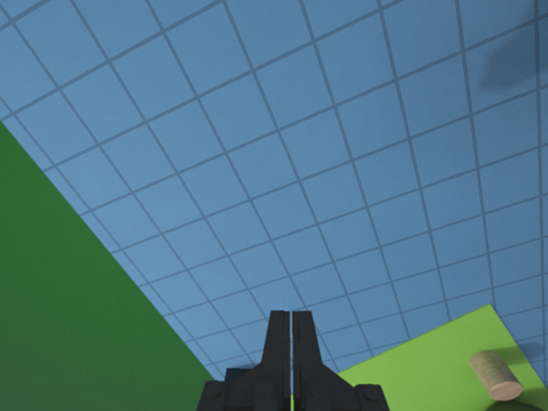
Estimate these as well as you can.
1. Does the cylinder at (495, 375) appear closer to the camera than pixel (10, 230) in this picture?
yes
2. please estimate depth for pixel (465, 378)
Roughly is fine.
about 34 cm
3. whats closer to the camera pixel (459, 17) or pixel (248, 368)
pixel (459, 17)
4. Pixel (164, 187) is how far from the camera? Roughly is fine.
about 24 cm
